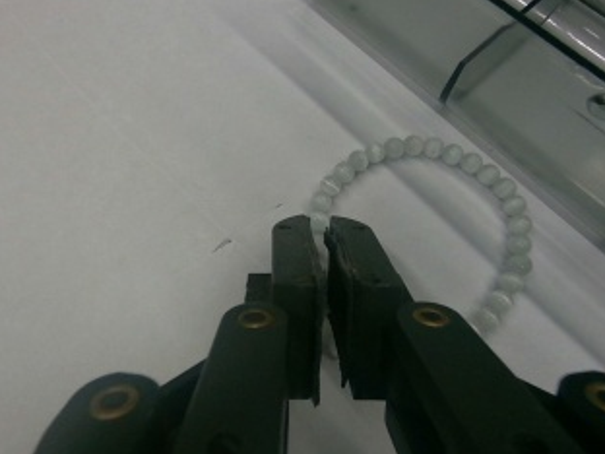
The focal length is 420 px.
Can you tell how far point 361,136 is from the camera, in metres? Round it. 0.13 m from the camera.
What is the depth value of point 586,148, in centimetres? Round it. It's about 13 cm away.
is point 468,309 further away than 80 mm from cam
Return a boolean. True
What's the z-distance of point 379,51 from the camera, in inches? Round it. Roughly 5 in from the viewpoint.
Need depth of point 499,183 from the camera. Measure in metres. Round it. Somewhere near 0.13 m.
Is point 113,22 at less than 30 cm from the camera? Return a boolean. True
